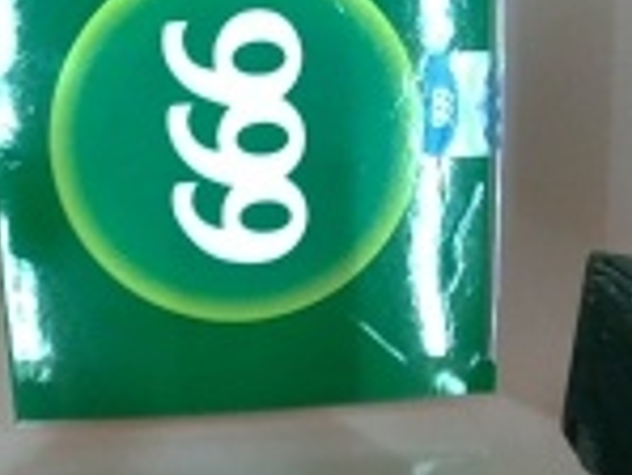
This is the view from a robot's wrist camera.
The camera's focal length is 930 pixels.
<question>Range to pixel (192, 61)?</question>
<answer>Around 5.0 inches</answer>
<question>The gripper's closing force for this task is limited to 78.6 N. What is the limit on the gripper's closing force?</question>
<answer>78.6 N</answer>
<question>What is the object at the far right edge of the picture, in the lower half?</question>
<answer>It is a dark, nearly black object with straight edges that is only partly in view.</answer>
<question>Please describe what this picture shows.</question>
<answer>The picture shows a shiny green box printed with a lighter green ring and large white characters turned on their side, standing on a pale surface with a dark object partly visible to the right.</answer>
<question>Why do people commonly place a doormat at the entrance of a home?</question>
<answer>People use a doormat so that dirt and moisture can be wiped from shoes before entering.</answer>
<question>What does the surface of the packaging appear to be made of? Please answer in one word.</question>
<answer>Cardboard</answer>
